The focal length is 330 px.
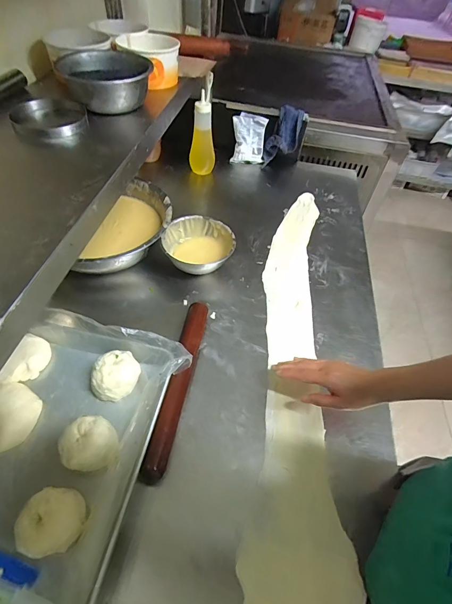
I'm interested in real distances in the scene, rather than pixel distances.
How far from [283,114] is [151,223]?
1.843ft

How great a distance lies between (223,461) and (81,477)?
8.36 inches

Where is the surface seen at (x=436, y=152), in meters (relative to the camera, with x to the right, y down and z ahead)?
(1.449, -1.031, 2.267)

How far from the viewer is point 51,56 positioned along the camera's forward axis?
65.1 cm

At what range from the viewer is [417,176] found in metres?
2.393

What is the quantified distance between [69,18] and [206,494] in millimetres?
1229

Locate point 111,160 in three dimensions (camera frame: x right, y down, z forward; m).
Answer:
(-0.171, -0.213, 0.493)

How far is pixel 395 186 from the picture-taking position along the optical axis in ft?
8.086

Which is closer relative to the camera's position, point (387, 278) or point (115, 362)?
point (115, 362)

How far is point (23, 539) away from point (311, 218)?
2.913 ft

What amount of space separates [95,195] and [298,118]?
811mm

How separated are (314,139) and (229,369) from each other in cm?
93.1

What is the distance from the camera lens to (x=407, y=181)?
8.038ft

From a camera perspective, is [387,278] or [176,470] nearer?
[176,470]

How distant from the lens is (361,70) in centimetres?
150.1

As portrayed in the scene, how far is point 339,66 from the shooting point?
1.426m

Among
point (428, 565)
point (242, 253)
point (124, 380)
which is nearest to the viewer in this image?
point (428, 565)

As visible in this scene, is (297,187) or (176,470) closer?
(176,470)

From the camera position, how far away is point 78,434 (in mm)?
472

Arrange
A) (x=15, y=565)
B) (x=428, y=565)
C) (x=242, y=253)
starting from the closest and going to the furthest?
(x=428, y=565), (x=15, y=565), (x=242, y=253)

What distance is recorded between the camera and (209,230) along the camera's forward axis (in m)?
0.798

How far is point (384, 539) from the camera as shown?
1.090 ft

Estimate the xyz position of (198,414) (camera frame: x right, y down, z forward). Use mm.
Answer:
(-48, 191, 560)
